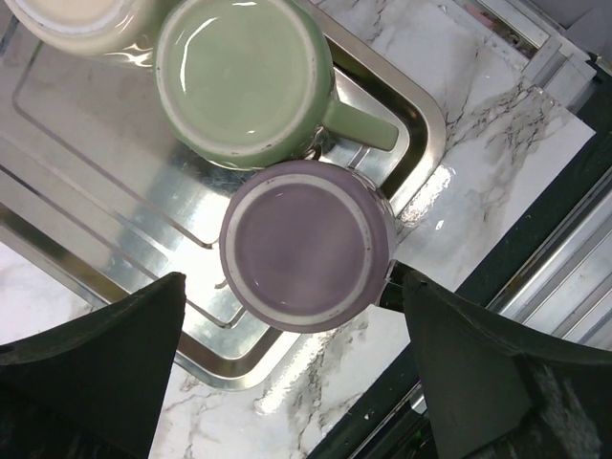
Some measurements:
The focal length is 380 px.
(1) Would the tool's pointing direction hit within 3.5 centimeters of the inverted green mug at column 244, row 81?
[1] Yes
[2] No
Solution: 2
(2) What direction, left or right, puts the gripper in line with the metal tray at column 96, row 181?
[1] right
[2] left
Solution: 2
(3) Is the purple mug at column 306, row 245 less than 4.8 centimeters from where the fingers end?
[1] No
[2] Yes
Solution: 2
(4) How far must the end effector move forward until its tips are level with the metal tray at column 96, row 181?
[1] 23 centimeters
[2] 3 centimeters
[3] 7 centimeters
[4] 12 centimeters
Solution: 4
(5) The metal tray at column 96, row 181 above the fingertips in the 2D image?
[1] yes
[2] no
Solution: 1
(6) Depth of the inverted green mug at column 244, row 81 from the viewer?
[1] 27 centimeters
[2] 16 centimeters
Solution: 2
